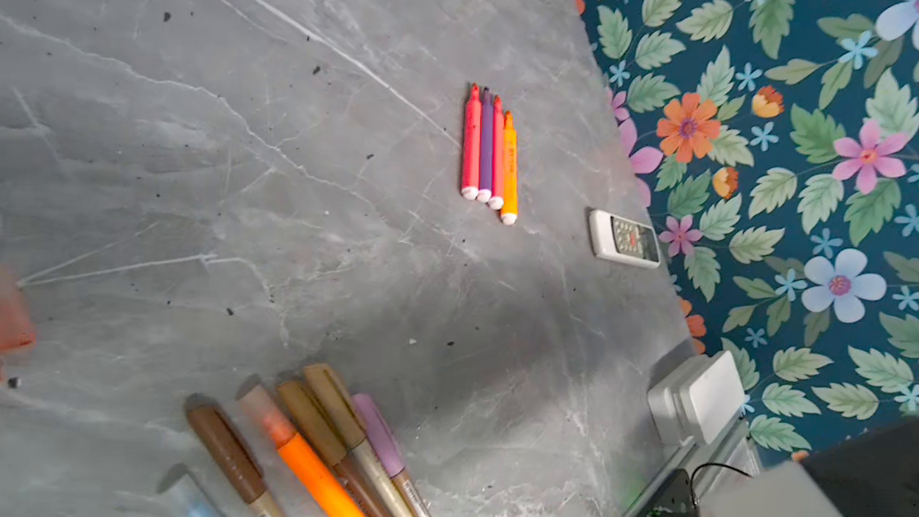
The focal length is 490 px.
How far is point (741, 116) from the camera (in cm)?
66.7
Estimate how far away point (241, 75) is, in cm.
33.8
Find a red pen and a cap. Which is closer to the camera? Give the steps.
Red pen: at (471, 107), depth ≈ 48.0 cm
Cap: at (378, 434), depth ≈ 33.2 cm
Compare the depths: 33.2 < 48.0
Answer: cap
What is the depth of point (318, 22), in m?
0.393
